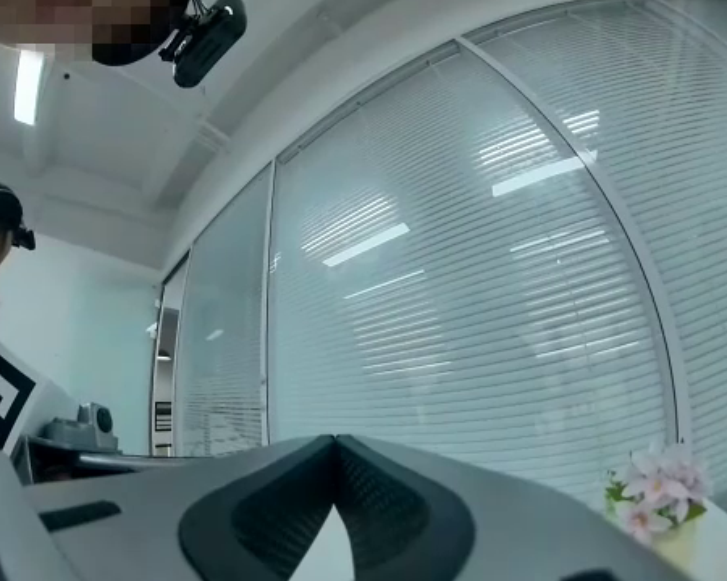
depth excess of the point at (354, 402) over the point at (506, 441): 19.1cm.
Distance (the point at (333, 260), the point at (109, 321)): 232.8cm.
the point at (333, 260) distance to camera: 78.3cm.
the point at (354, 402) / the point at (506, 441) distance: 36.8cm.
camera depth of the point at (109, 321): 152.0cm.
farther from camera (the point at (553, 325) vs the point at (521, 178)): The point at (521, 178).
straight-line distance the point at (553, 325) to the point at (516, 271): 13.5cm.
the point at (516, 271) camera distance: 49.7cm.
